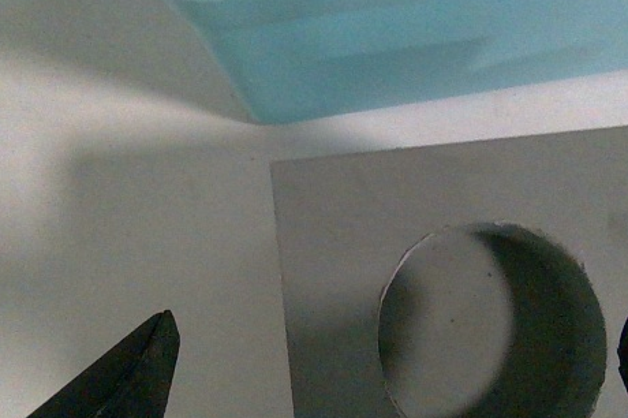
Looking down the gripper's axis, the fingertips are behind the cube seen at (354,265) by 0.019 metres.
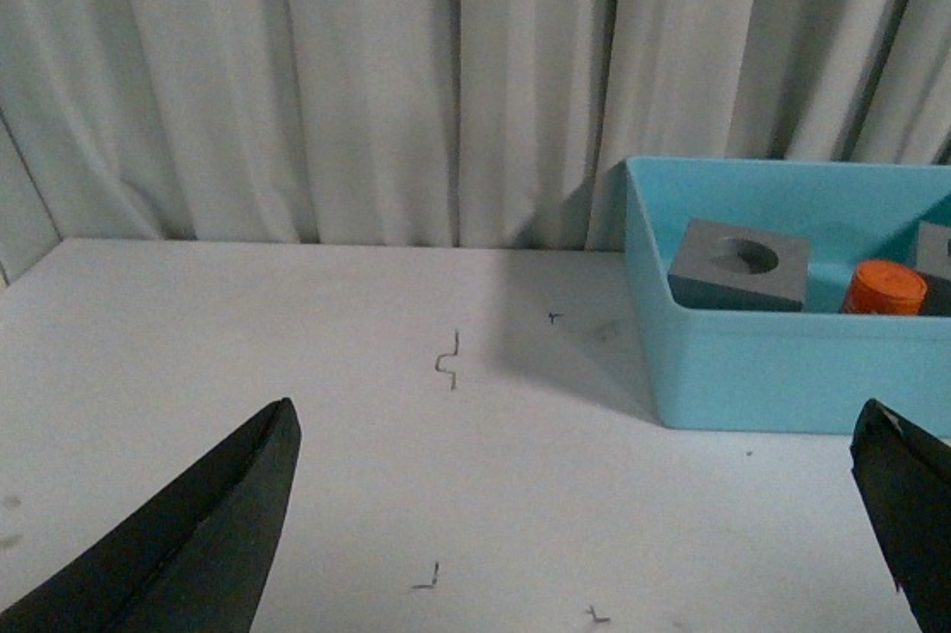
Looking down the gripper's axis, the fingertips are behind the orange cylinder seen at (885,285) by 0.307 metres.
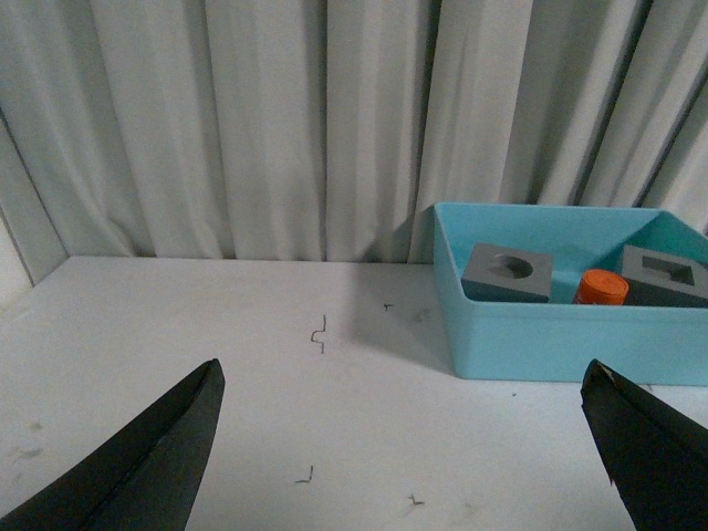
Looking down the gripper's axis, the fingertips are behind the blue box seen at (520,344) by 0.254 metres.
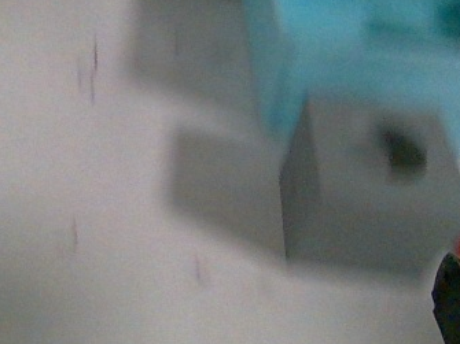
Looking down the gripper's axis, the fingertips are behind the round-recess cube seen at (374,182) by 0.202 metres.
